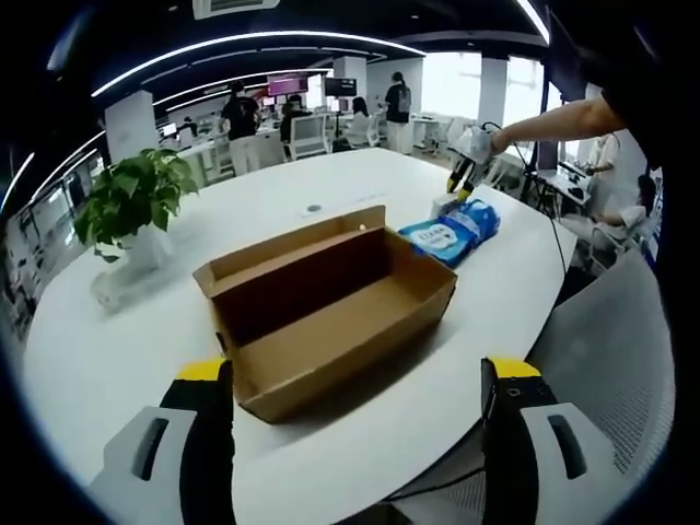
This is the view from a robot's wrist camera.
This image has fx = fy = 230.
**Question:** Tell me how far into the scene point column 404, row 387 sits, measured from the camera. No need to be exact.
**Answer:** about 256 mm

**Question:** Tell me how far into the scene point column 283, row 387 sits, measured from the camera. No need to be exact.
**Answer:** about 178 mm

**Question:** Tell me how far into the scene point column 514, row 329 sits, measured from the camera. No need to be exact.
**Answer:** about 309 mm

